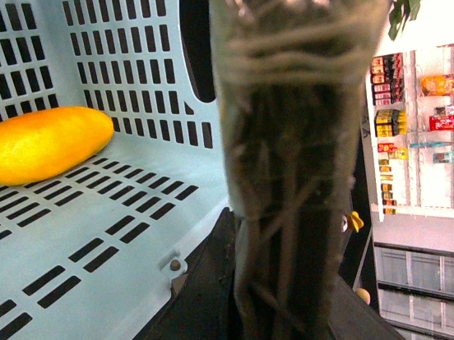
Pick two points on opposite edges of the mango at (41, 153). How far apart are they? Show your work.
Physical span ≈ 5.8 cm
Edge pixels: (31, 113), (47, 178)
Span in the image = √((47 - 31)² + (178 - 113)²) = 67 px
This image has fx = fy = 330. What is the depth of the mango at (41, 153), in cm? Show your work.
Distance = focal length · physical span / span in the image = 330 · 5.8 / 67 = 28.6 cm
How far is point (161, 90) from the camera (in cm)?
28.7
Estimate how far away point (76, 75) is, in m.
0.325
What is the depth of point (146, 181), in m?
0.263
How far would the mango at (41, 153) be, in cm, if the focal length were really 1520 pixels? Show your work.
Distance = focal length · physical span / span in the image = 1520 · 5.8 / 67 = 131.6 cm
